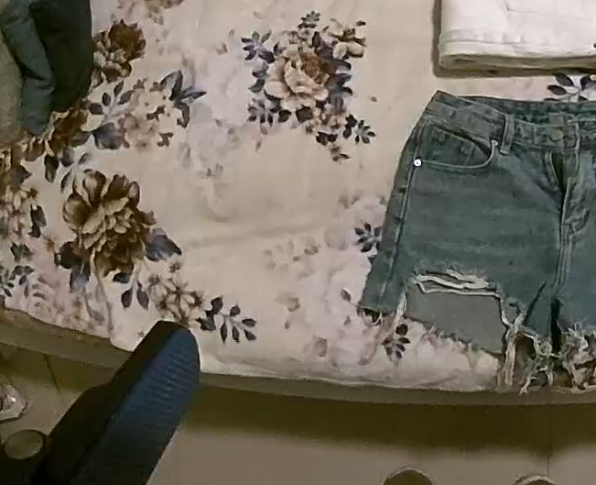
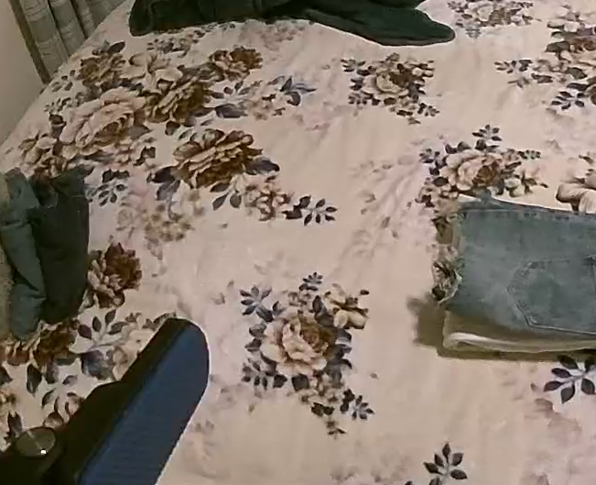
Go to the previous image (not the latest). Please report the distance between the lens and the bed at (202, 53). 1.046 metres
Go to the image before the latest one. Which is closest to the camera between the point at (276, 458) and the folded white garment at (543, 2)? the folded white garment at (543, 2)
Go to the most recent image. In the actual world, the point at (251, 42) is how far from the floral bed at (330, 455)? 1.206 metres
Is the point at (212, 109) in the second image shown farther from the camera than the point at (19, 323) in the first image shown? yes
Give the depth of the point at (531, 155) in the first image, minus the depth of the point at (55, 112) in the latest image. -0.735 metres
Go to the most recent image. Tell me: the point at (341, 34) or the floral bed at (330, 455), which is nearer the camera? the floral bed at (330, 455)
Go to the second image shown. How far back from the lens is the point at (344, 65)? 1.462 metres
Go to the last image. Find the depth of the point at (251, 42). 1.597 metres
